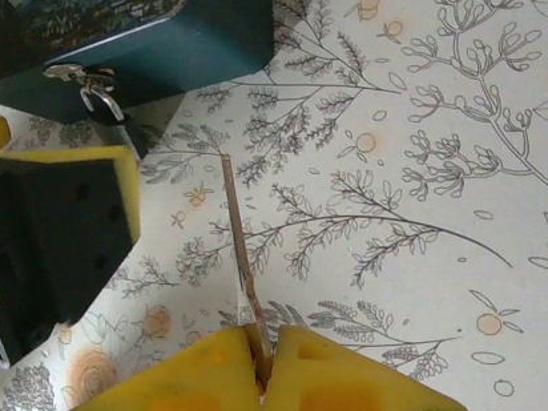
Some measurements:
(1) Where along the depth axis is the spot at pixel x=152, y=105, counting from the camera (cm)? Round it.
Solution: approximately 30 centimetres
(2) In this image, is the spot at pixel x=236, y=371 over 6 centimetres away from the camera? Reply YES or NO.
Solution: YES
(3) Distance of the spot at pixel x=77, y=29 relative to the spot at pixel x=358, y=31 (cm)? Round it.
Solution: approximately 13 centimetres
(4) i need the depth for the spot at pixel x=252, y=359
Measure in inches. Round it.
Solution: approximately 3 inches
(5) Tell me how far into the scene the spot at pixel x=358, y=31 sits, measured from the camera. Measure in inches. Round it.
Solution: approximately 10 inches
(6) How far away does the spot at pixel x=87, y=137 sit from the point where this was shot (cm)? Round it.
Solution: approximately 33 centimetres
